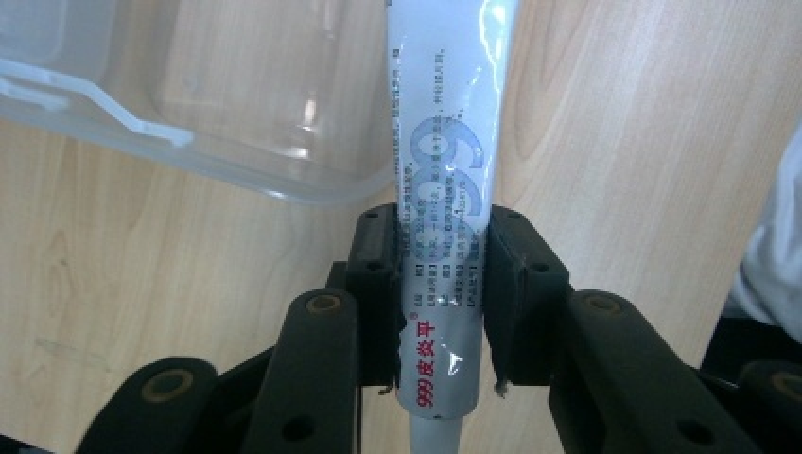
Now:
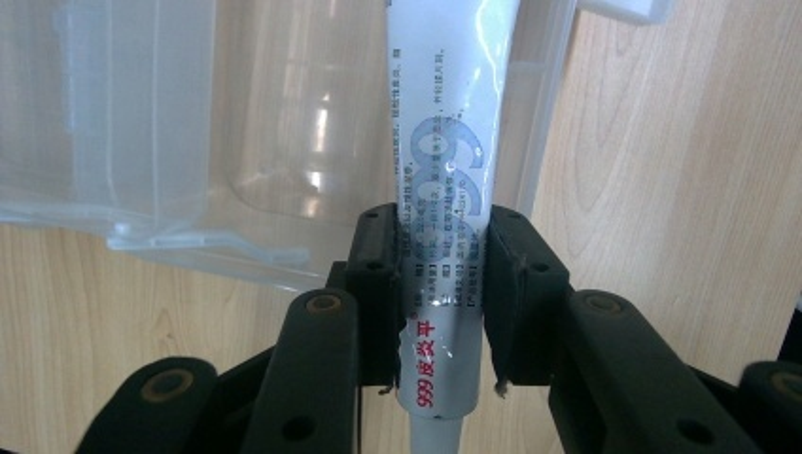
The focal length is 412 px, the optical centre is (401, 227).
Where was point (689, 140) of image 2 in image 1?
[636, 90]
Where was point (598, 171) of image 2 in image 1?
[540, 114]
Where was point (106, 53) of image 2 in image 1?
out of view
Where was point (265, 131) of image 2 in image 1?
[193, 39]
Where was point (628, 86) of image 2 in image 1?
[578, 24]
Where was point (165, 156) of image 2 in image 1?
[81, 56]
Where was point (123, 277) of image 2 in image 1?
[19, 190]
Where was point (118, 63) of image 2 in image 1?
out of view
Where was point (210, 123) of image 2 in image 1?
[135, 25]
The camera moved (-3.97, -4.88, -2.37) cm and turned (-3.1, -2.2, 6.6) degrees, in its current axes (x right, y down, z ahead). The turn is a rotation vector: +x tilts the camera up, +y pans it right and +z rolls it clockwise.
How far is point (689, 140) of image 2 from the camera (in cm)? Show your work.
Match in image 1: (636, 90)
Lens distortion: small
Corrected for the turn = (636, 90) rotated by (3.1, 2.2, -6.6) degrees = (643, 33)
Shift in y = 33 - 140 = -107 px
Pixels from centre = 33 - 227 = -194 px
Depth = (focal length * move down - pixels from centre * move ahead) / shift = (412 * (-4.88) - (-194) * (-2.37)) / (-107) = (-2010.56 - 459.78) / (-107) = -2470.34 / (-107) = 23.1 cm
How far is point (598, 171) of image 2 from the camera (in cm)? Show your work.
Match in image 1: (540, 114)
Lens distortion: small
Corrected for the turn = (540, 114) rotated by (3.1, 2.2, -6.6) degrees = (545, 71)
Shift in y = 71 - 171 = -100 px
Pixels from centre = 71 - 227 = -156 px
Depth = (focal length * move down - pixels from centre * move ahead) / shift = (412 * (-4.88) - (-156) * (-2.37)) / (-100) = (-2010.56 - 369.72) / (-100) = -2380.28 / (-100) = 23.8 cm
